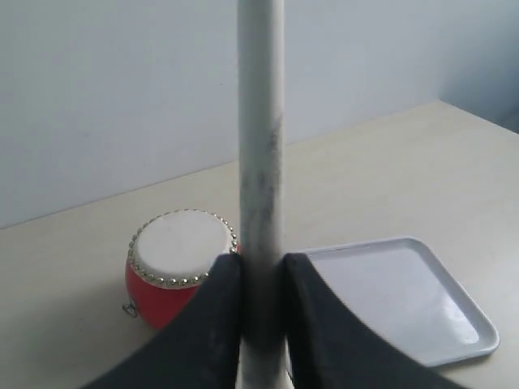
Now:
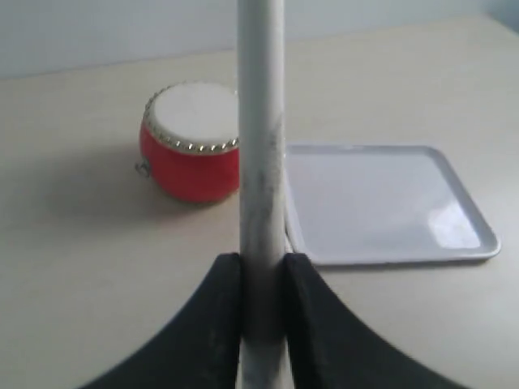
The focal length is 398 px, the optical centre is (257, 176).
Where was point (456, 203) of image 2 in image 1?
[446, 295]
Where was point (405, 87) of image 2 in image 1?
[376, 182]
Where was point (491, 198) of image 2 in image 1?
[481, 285]
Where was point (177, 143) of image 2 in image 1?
[160, 280]
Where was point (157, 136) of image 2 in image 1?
[141, 274]
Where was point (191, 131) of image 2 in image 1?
[175, 264]
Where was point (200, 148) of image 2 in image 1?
[184, 281]
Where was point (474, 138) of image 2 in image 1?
[451, 225]
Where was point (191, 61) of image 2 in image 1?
[173, 186]
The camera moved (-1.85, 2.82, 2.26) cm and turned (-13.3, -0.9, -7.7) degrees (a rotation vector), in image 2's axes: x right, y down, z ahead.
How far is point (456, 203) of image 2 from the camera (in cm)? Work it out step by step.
Match in image 1: (446, 295)
Lens distortion: small
With the camera's turn undone = (446, 295) rotated by (13.3, 0.9, 7.7) degrees = (434, 223)
Disparity in x = 434 − 456 = -22 px
Pixels from centre = 434 − 257 = 177 px
Depth = (focal length × move right − pixels from centre × move ahead) ÷ disparity = (398 × (-1.85) − 177 × 2.26) ÷ (-22) = (-736.3 − 400.02) ÷ (-22) = -1136.32 ÷ (-22) = 51.7 cm
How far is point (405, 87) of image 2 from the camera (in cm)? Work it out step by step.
Match in image 1: (376, 182)
Lens distortion: small
With the camera's turn undone = (376, 182) rotated by (13.3, 0.9, 7.7) degrees = (390, 105)
Disparity in y = 105 − 87 = 18 px
Pixels from centre = 105 − 176 = -71 px
Depth = (focal length × move down − pixels from centre × move ahead) ÷ disparity = (398 × 2.82 − (-71) × 2.26) ÷ 18 = (1122.36 − (-160.46)) ÷ 18 = 1282.82 ÷ 18 = 71.3 cm
